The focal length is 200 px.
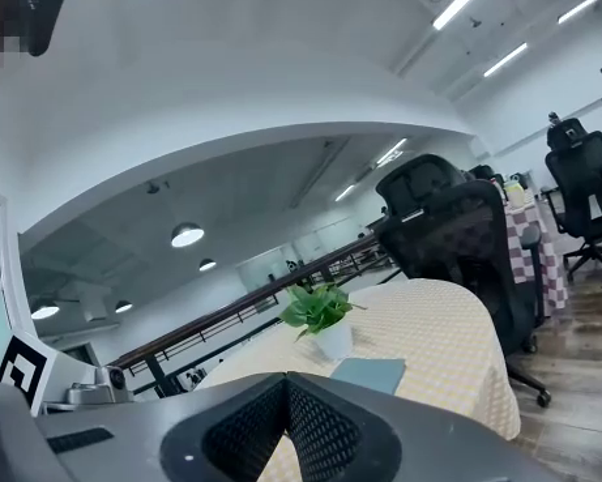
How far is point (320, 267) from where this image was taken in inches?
54.79

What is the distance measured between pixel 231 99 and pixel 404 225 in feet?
5.494

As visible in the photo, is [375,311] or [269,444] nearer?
[269,444]

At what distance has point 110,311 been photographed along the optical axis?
133.91 inches

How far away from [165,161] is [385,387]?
1672 millimetres

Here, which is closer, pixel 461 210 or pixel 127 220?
pixel 461 210

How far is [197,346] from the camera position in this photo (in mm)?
4566

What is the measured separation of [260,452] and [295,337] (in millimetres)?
689

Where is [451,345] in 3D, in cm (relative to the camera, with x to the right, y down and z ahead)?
(27.8, 17.6, 27.8)

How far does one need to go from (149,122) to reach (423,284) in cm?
195.9

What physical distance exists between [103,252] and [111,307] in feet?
5.521

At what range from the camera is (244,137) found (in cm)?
148.2

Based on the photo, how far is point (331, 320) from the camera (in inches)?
16.85

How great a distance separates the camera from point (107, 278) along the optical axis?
136.73 inches

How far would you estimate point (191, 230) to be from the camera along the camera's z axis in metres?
2.516

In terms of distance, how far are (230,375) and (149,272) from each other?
500.9 centimetres

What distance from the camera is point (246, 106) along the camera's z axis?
1.508m

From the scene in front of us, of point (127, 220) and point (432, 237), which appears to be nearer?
point (432, 237)

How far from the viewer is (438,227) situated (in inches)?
23.05

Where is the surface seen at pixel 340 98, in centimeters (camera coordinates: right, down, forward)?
(44.4, -159.3, 200.7)

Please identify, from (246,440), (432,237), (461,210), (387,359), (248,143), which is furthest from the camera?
(248,143)

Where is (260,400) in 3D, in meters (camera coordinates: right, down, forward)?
(-0.017, 0.068, 0.066)

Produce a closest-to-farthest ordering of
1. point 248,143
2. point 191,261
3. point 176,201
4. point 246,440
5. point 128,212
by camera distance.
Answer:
point 246,440 < point 248,143 < point 128,212 < point 176,201 < point 191,261
